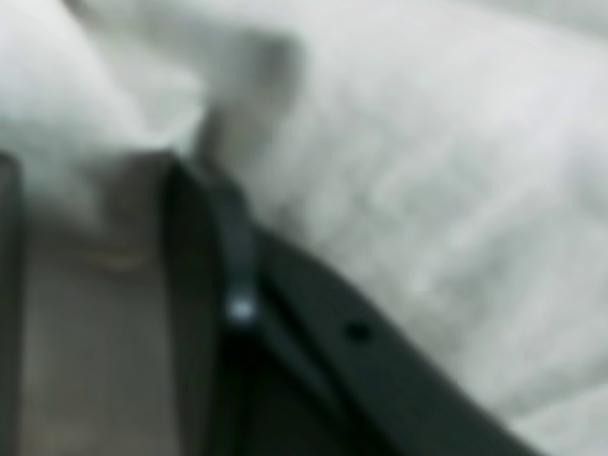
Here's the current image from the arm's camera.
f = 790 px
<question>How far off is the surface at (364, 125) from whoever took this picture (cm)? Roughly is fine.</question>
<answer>Roughly 11 centimeters.</answer>
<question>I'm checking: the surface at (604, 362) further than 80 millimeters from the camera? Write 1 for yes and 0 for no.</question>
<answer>1</answer>
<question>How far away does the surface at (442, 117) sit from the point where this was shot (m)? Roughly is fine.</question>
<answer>The depth is 0.12 meters.</answer>
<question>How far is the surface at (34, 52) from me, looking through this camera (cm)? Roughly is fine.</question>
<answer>Around 11 centimeters.</answer>
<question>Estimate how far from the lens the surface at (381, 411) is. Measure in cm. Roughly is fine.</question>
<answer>Depth: 7 centimeters.</answer>
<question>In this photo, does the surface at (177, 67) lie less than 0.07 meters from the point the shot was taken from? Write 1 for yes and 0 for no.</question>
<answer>0</answer>
